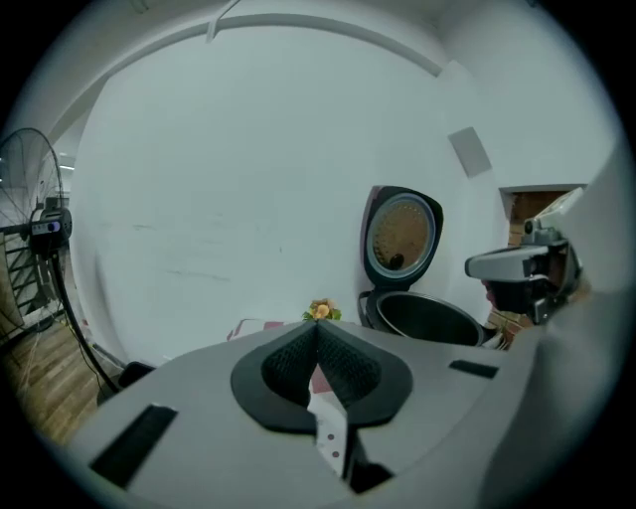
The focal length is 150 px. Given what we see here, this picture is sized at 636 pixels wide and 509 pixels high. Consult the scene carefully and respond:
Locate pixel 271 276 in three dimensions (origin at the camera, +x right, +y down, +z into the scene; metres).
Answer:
(-0.142, 0.082, 0.458)

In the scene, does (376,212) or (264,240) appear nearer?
(376,212)

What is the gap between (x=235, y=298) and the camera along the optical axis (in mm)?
448

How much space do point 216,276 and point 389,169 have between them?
69.0cm

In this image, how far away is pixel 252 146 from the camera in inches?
15.04

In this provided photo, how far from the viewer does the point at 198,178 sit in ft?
1.211

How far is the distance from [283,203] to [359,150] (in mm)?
307

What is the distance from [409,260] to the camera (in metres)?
0.397

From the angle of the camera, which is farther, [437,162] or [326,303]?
[437,162]

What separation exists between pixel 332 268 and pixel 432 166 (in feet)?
1.974

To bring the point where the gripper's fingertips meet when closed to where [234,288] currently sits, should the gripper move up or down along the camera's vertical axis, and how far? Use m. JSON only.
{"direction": "down", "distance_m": 0.070}

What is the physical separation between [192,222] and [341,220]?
476 millimetres

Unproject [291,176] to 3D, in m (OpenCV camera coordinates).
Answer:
(-0.075, -0.223, 0.418)

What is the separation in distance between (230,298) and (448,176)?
1019mm

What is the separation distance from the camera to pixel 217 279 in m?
0.430

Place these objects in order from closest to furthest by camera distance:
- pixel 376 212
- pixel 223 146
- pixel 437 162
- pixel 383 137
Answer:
pixel 376 212, pixel 223 146, pixel 383 137, pixel 437 162

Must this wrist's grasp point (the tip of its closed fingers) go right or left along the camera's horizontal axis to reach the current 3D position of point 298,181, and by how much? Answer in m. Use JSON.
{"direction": "left", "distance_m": 0.062}

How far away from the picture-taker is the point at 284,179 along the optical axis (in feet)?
1.367

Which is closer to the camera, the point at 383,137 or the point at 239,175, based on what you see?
the point at 239,175

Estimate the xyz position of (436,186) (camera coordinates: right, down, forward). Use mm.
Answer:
(505, -272, 503)

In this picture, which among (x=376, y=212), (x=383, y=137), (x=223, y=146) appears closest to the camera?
(x=376, y=212)

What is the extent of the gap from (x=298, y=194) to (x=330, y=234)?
0.156 metres

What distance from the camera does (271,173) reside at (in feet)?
1.335

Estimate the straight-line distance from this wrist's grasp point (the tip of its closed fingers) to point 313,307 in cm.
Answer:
30.2

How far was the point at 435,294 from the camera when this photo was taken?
587 mm

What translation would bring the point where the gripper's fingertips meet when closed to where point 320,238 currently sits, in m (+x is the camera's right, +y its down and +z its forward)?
(0.003, -0.093, 0.352)

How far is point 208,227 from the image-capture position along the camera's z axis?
15.80 inches
